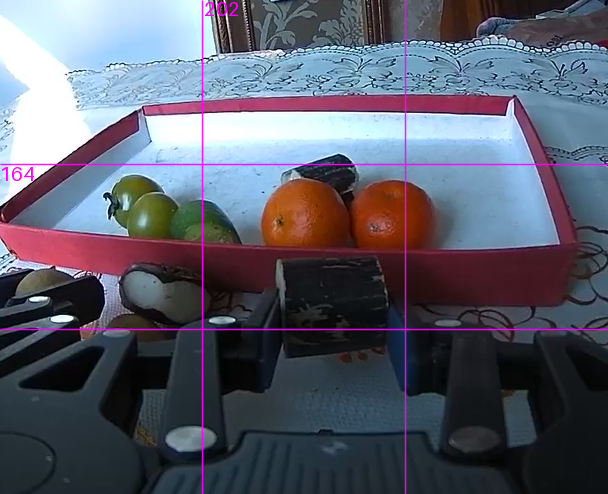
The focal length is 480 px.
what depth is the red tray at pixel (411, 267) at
The camera is 194 millimetres from the red tray at pixel (411, 267).
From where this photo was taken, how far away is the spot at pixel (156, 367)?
That's 90 millimetres.
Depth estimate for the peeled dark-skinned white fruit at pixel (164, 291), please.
The peeled dark-skinned white fruit at pixel (164, 291) sits about 192 millimetres away.
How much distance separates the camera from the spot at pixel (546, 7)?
1168 millimetres, roughly.
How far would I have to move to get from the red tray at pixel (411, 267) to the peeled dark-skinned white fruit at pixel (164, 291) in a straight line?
101 millimetres
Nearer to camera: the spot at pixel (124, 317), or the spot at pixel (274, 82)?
That's the spot at pixel (124, 317).
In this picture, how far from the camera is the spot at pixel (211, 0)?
833 millimetres, roughly.
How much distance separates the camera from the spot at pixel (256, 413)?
Somewhere near 175 millimetres.
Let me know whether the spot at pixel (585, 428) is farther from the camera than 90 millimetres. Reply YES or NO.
NO
